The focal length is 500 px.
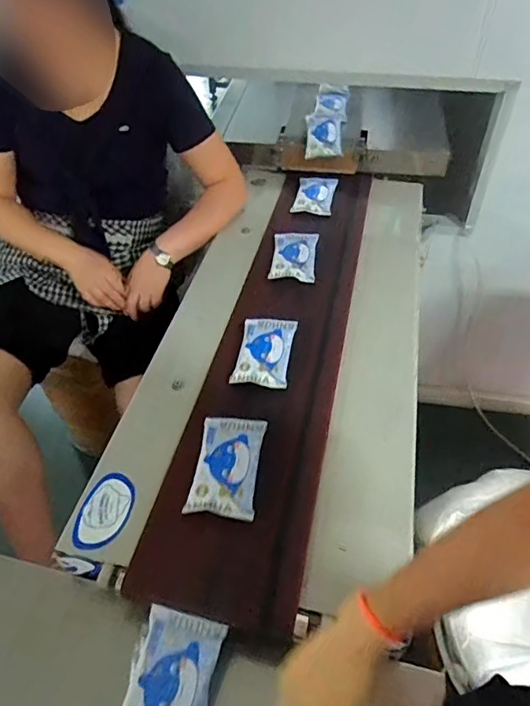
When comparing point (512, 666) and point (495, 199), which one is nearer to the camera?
point (512, 666)

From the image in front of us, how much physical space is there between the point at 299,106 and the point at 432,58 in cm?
36.3

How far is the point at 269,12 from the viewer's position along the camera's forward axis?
3.078ft

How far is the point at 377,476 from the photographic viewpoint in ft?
2.226

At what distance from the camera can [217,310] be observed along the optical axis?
890 millimetres

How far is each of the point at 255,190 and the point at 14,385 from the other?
0.675m

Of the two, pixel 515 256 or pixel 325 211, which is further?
pixel 515 256

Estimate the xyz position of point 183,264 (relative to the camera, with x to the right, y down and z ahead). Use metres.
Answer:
(-0.199, -0.217, 1.228)

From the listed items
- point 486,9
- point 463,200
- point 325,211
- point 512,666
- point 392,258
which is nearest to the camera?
point 512,666

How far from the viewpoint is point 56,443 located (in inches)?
62.70

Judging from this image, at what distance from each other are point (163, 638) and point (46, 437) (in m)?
1.200

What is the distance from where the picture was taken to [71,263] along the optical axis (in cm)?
102.0

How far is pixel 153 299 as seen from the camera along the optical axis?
40.17 inches

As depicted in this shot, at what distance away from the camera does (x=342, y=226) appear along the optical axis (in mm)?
1108

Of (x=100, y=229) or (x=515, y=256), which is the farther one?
(x=515, y=256)

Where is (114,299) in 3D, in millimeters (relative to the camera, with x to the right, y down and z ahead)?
(-308, -109, 1028)

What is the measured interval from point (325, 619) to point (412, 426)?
304 mm

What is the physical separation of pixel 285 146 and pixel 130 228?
0.430 meters

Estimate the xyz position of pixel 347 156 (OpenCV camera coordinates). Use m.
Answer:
(0.195, -0.466, 1.188)

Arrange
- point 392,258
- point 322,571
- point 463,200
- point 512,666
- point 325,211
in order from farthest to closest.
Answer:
point 392,258 → point 463,200 → point 325,211 → point 512,666 → point 322,571

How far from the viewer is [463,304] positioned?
147.7 centimetres

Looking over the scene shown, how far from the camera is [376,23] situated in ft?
2.848

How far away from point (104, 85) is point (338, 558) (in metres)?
0.841
